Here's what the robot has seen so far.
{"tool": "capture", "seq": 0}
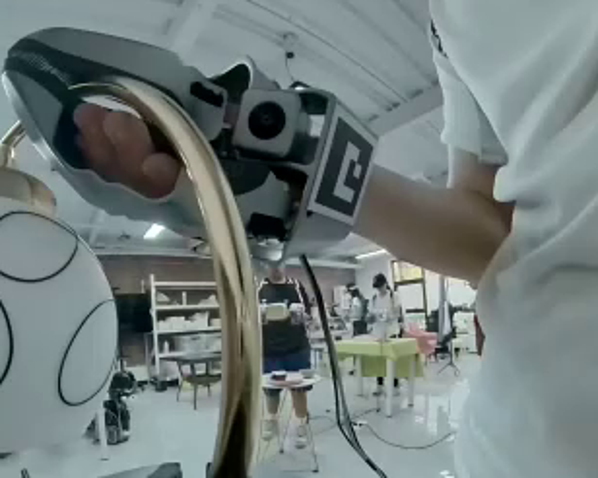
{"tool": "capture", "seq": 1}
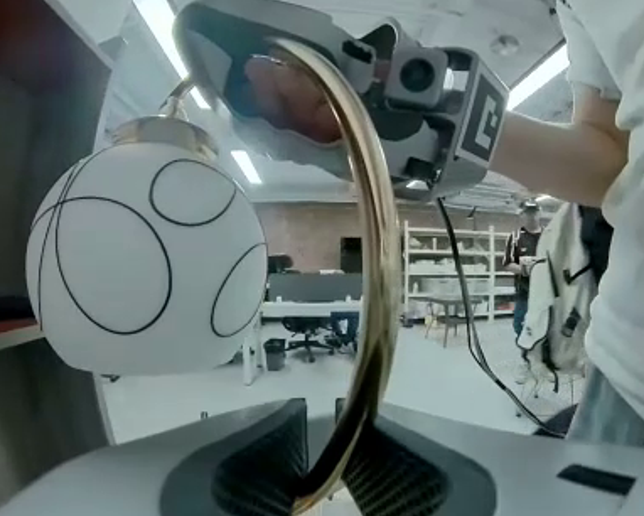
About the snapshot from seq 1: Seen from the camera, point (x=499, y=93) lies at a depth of 12 centimetres.
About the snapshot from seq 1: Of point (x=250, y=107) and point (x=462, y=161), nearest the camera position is point (x=250, y=107).
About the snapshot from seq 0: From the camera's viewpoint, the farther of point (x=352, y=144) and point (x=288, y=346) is point (x=288, y=346).
